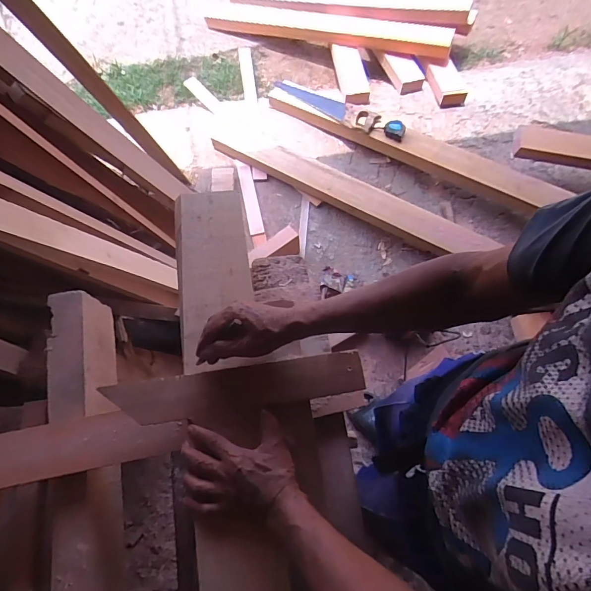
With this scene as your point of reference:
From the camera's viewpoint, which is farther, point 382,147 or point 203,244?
point 382,147

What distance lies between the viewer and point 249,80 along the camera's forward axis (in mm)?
1942

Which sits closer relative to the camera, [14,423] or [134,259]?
[14,423]

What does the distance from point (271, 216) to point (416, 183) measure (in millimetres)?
640

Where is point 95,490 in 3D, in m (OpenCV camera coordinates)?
(-0.309, 0.302, 0.611)

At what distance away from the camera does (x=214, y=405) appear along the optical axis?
562mm

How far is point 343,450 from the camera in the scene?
66.7cm

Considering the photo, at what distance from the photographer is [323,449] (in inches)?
25.60

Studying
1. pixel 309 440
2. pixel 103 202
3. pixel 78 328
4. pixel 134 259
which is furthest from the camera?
pixel 103 202

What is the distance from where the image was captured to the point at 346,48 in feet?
6.200

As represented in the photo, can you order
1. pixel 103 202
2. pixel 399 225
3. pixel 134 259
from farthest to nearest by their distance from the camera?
pixel 399 225 → pixel 103 202 → pixel 134 259

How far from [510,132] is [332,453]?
1725mm

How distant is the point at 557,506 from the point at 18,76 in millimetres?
1034

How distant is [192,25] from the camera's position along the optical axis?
205.7 cm

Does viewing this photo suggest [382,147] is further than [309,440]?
Yes

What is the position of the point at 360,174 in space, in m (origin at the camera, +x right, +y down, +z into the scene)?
(0.275, -0.512, 1.677)

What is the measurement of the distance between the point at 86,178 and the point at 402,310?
81.2 cm

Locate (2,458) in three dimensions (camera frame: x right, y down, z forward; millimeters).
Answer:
(-439, 245, 592)

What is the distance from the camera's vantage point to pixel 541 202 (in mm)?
1522

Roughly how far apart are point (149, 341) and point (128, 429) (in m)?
0.533

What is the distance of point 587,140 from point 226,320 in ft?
6.057

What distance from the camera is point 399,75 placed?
180.5cm

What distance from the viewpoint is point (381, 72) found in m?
1.932
